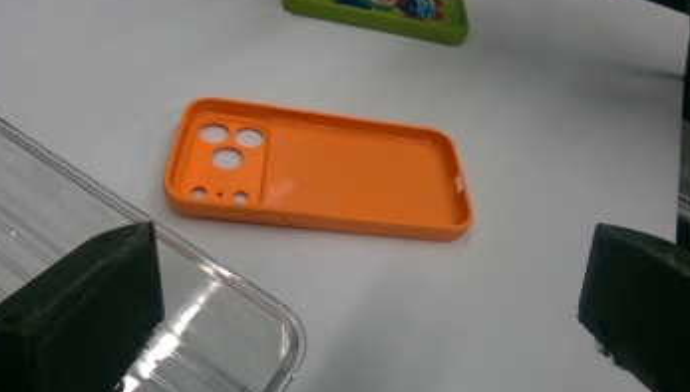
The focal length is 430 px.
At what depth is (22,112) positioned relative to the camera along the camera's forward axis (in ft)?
0.74

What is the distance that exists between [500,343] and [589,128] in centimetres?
19.9

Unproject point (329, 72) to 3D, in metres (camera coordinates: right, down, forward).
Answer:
(-0.011, -0.085, 0.301)

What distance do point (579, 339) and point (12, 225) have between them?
261 mm

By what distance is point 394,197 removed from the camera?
0.763ft

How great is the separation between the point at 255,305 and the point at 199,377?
0.117 feet

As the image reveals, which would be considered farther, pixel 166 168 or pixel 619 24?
pixel 619 24

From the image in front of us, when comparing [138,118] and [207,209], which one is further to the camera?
[138,118]

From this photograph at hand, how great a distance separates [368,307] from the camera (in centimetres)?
19.1

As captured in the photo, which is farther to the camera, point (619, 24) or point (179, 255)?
point (619, 24)

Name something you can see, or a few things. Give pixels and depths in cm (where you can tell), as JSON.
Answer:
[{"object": "orange soft plastic phone case", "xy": [319, 170], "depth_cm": 23.5}, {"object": "clear tray", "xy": [209, 329]}]

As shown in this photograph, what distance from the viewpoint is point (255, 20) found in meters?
0.33

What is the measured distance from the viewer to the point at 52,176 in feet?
0.67

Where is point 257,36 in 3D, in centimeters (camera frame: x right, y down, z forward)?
(-6.3, -11.5, 31.3)

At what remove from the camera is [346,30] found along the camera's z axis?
34.1 centimetres

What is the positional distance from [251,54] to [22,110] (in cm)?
13.9

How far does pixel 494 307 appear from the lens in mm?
205

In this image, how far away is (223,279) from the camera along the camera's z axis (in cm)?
18.5
